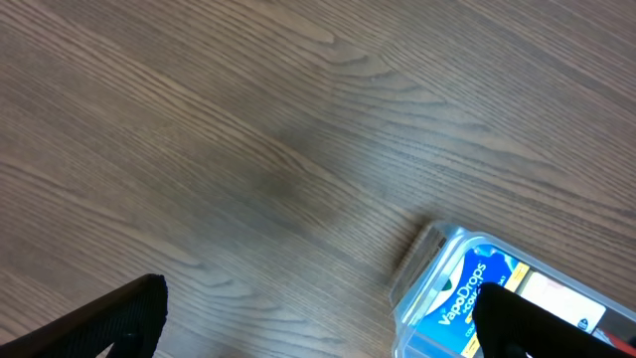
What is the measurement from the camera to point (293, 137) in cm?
34.1

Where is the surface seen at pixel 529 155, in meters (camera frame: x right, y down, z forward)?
(0.220, -0.026, 0.335)

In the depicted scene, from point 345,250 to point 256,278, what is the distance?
0.104m

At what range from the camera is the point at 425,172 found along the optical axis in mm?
341

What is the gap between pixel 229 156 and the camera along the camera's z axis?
346mm

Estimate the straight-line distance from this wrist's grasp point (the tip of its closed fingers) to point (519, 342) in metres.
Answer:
0.053

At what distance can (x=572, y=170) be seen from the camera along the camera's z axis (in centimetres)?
33.5

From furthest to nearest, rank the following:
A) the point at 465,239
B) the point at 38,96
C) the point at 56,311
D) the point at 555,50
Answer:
the point at 56,311
the point at 38,96
the point at 555,50
the point at 465,239

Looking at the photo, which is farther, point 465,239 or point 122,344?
point 465,239

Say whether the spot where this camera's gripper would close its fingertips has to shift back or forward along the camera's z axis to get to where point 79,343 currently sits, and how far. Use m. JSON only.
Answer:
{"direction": "back", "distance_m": 0.033}

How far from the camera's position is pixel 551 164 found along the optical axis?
0.335 m

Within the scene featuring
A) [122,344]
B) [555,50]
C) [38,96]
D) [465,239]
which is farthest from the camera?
[38,96]

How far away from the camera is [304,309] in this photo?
363mm

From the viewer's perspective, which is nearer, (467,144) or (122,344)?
(122,344)

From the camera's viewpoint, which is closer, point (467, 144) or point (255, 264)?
point (467, 144)

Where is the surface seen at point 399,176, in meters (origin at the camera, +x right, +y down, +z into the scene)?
(0.085, -0.004, 0.342)

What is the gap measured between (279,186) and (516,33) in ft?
0.943

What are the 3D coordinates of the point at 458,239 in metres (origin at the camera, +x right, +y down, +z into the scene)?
(0.117, 0.049, 0.269)

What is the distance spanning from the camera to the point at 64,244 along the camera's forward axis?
364 mm

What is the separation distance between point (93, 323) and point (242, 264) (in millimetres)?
303

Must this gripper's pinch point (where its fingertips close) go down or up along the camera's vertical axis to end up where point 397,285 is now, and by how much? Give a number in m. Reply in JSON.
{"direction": "down", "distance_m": 0.076}

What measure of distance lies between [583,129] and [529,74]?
8.2 centimetres

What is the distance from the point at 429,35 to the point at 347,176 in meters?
0.166

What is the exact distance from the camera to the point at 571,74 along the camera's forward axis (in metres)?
0.324

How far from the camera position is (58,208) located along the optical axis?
1.180ft

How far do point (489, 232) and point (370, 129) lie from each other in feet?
0.557

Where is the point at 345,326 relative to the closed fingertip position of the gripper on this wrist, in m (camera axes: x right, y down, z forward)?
(0.031, 0.132, 0.268)
